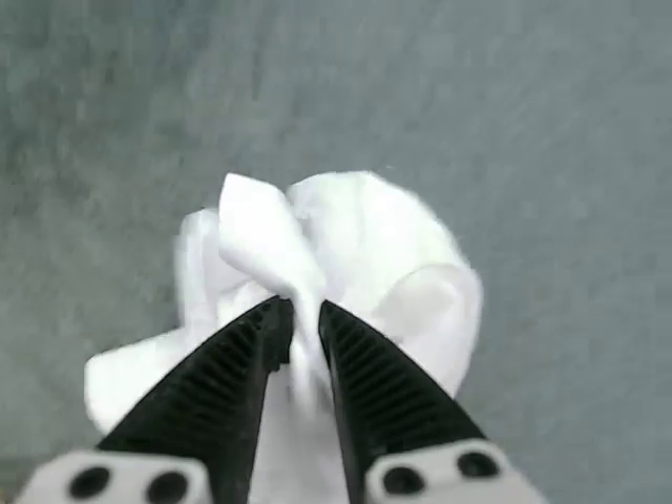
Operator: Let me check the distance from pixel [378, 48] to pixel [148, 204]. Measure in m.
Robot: roughly 0.155m
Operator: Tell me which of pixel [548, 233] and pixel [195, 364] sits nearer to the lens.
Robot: pixel [195, 364]
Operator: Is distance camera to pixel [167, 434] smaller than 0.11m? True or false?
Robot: true
